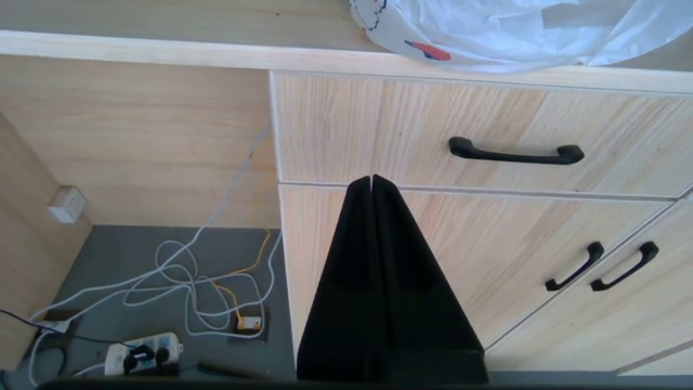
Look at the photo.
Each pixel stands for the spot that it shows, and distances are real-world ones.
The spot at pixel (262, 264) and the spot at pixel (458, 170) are 35.5 in apart.
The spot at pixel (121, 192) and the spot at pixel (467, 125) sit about 41.5 in from each other.
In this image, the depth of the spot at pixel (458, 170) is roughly 13.3 in.
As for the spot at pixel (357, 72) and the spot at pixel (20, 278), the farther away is the spot at pixel (20, 278).
